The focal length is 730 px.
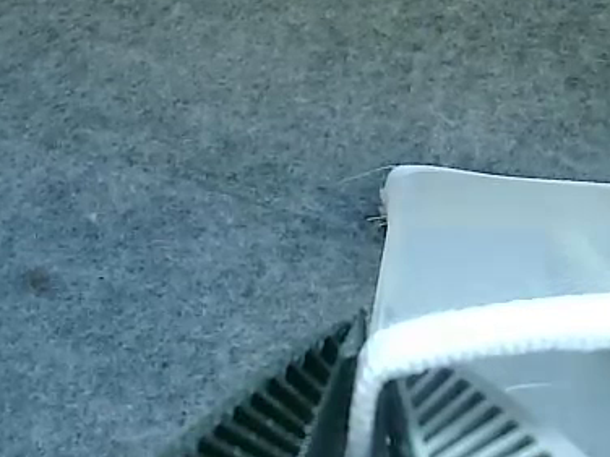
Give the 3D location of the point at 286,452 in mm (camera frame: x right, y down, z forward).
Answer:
(-2, 30, 98)

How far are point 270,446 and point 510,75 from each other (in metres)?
0.258

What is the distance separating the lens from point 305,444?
101 millimetres

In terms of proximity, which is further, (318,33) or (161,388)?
(318,33)

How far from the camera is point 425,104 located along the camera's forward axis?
1.037ft

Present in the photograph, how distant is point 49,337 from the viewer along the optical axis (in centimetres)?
29.3

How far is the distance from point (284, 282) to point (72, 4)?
7.05 inches

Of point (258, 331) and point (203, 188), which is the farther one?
point (203, 188)

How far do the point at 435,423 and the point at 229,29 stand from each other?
277mm

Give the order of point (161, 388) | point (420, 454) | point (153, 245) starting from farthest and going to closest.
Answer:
point (153, 245), point (161, 388), point (420, 454)

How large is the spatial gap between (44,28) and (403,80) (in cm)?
17.0

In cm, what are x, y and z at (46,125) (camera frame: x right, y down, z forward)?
(-11.2, -4.5, 33.5)

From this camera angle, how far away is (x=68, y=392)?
0.283 metres

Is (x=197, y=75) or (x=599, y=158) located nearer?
(x=599, y=158)

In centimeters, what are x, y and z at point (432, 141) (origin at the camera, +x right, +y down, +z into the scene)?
(5.4, -3.7, 30.8)

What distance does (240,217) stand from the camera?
30.4 centimetres

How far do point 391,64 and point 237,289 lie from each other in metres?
0.123

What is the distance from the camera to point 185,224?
12.06 inches

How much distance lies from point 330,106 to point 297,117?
1.5 cm

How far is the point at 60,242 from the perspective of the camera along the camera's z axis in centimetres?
31.0

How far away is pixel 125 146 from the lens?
326 millimetres

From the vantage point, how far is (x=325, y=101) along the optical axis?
12.73 inches

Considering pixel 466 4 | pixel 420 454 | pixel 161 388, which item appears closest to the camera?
pixel 420 454
